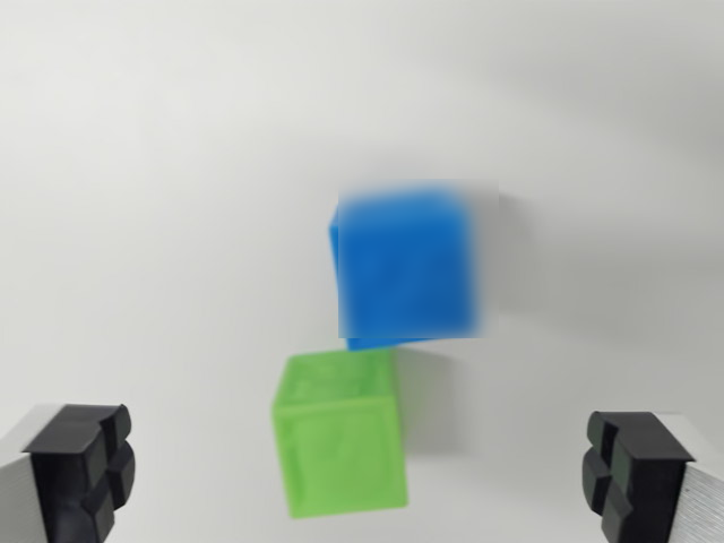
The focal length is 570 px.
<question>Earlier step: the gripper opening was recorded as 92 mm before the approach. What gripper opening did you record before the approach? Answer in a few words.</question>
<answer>92 mm</answer>
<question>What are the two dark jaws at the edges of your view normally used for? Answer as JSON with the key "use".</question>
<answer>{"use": "gripping objects"}</answer>
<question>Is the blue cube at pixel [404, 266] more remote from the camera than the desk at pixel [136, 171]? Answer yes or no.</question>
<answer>No</answer>
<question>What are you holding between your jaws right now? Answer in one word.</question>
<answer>Nothing</answer>
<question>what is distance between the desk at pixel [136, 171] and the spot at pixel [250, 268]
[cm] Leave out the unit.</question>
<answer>6.9</answer>
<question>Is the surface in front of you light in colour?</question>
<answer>Yes, it is light.</answer>
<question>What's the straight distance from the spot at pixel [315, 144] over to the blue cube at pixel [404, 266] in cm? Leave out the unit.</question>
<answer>7.7</answer>
